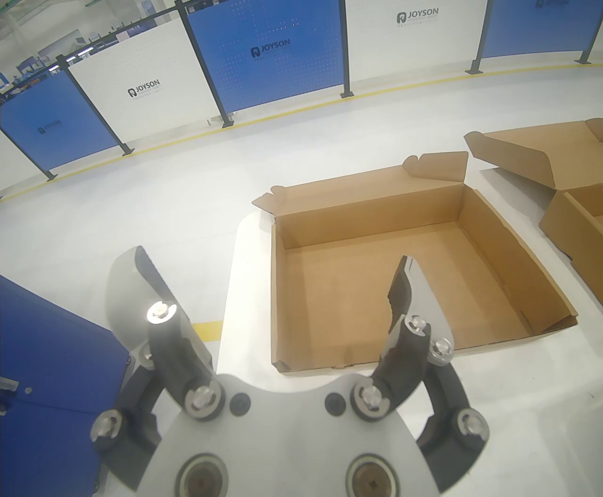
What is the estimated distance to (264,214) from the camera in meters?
0.496

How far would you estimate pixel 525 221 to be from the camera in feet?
1.142

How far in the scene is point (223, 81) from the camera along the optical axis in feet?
8.210

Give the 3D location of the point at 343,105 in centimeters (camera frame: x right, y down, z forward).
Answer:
(58.2, -163.3, 252.6)

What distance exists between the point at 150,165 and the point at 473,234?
3.133 m

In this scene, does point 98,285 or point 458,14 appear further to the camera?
point 458,14

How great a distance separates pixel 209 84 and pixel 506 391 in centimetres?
327.8

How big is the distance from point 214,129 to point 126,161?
123.0 centimetres

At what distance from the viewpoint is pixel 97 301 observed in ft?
4.683

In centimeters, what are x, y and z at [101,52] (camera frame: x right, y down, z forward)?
(-203.2, -208.0, 213.7)

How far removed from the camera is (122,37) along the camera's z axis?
208.5 cm

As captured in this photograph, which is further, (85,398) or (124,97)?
(124,97)

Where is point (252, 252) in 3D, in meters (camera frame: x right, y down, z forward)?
(-0.076, 0.009, 0.431)

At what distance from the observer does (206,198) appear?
192.6 cm

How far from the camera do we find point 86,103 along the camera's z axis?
8.257 ft

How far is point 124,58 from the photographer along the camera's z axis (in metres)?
2.207

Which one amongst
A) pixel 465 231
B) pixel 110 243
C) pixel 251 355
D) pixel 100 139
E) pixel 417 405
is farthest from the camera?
pixel 100 139

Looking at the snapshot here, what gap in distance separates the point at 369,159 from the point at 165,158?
7.619ft

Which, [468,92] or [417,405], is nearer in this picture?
[417,405]

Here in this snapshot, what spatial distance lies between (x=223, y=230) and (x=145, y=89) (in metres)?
2.268

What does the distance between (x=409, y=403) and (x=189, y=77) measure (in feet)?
10.805

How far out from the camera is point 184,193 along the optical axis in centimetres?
204.9

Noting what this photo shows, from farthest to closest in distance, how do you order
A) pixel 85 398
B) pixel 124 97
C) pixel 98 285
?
pixel 124 97 → pixel 98 285 → pixel 85 398
